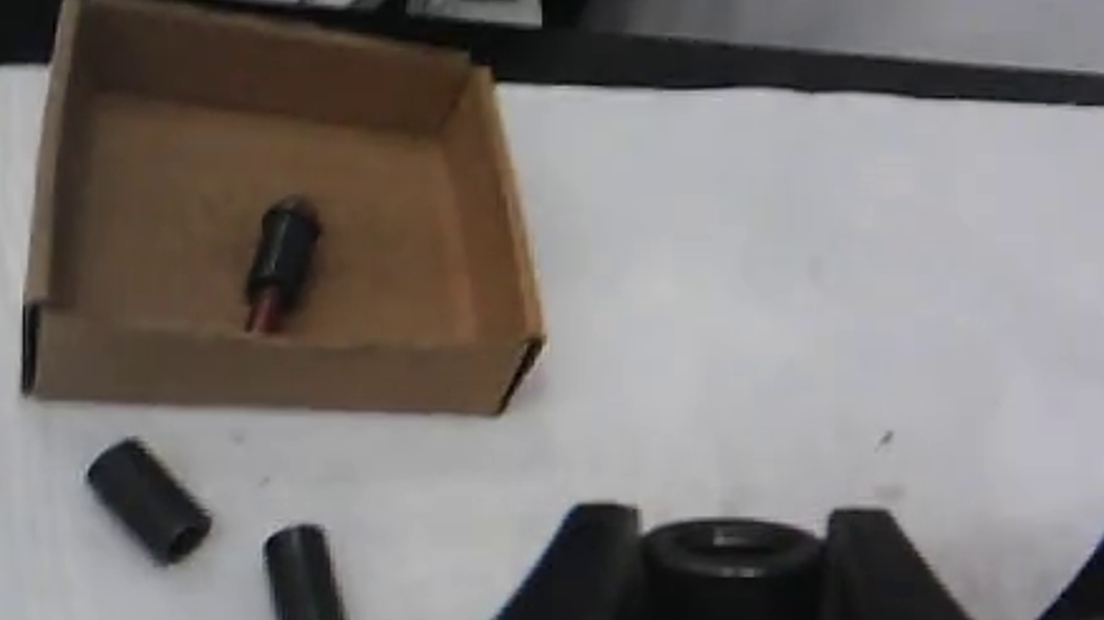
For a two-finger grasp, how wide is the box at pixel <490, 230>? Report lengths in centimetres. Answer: 15.6
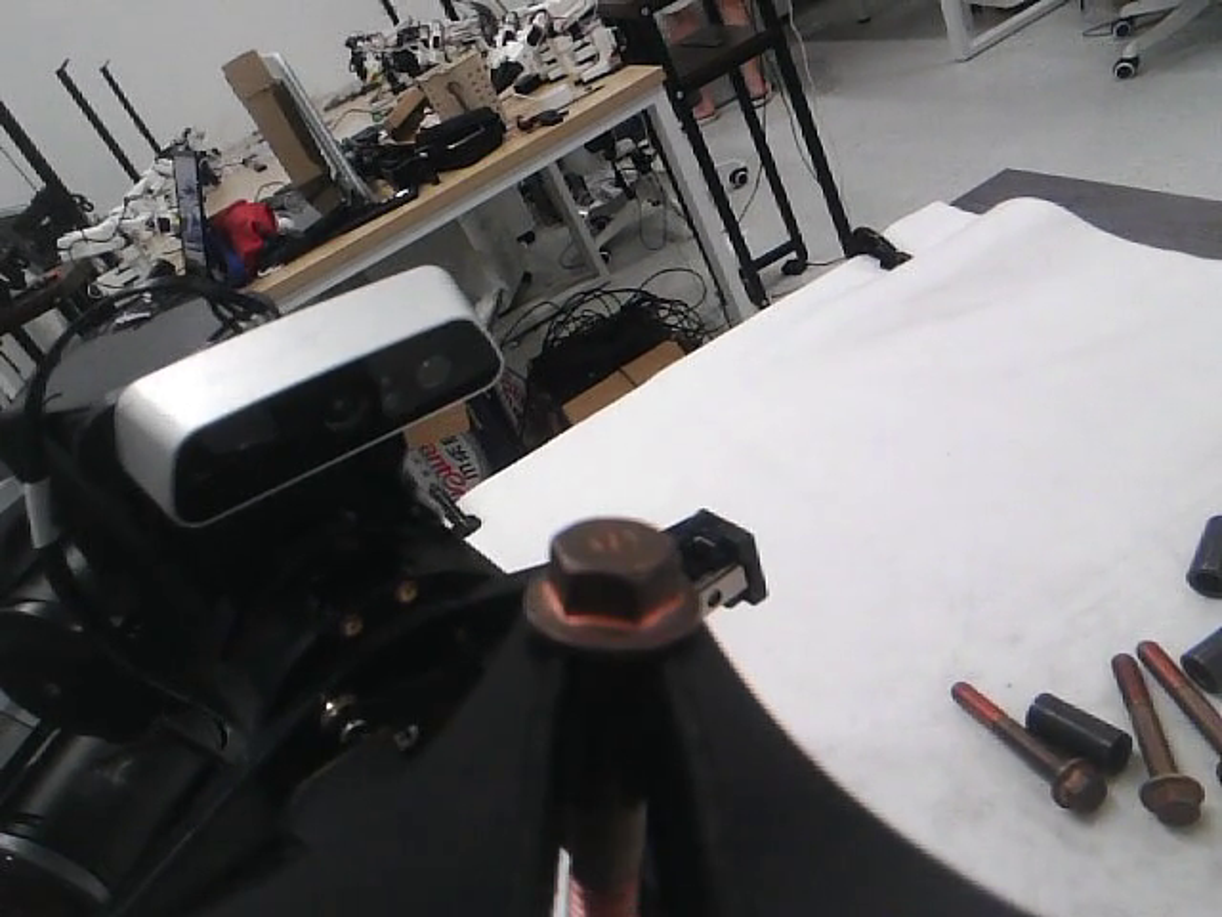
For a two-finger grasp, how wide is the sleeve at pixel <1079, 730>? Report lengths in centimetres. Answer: 1.8
